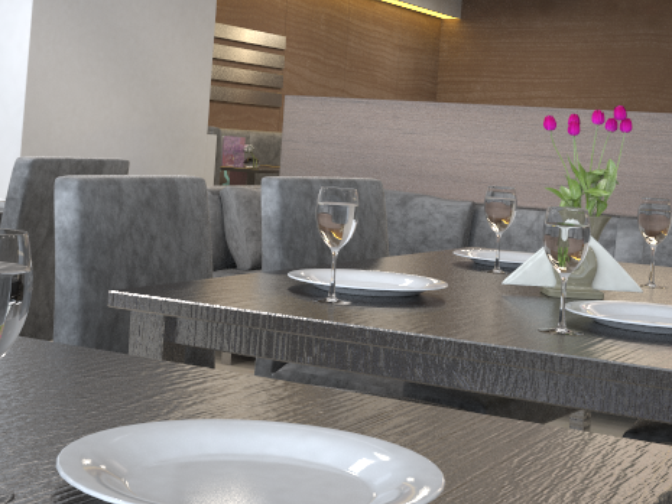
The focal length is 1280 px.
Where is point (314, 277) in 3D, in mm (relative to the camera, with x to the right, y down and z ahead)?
(-30, 34, 1776)

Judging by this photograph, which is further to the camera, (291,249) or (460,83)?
(460,83)

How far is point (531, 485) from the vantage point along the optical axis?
0.80 metres

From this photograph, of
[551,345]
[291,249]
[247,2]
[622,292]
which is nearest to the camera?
[551,345]

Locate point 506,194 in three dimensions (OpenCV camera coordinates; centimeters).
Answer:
(28, -9, 207)

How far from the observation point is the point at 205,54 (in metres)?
5.79

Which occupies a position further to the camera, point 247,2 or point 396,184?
point 247,2

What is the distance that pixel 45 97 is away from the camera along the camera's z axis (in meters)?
4.86

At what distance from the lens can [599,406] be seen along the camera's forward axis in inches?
52.3

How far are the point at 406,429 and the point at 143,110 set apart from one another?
4642mm

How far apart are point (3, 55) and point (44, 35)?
169 millimetres

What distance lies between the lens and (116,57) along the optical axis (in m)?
5.21

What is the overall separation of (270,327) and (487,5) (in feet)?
33.0

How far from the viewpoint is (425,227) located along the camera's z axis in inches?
190

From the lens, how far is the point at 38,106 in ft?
15.8

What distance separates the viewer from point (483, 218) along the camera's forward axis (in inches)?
192

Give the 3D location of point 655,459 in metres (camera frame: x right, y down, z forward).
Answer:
(0.21, 0.14, 0.88)

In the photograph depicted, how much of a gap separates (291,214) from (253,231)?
243 centimetres

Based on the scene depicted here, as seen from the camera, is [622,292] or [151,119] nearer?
[622,292]

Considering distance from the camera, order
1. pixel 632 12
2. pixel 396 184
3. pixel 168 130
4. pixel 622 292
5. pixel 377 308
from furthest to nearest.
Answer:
1. pixel 632 12
2. pixel 168 130
3. pixel 396 184
4. pixel 622 292
5. pixel 377 308

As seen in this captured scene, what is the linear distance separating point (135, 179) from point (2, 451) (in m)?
1.10

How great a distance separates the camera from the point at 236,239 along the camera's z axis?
4.68m

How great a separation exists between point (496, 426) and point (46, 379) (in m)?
0.35
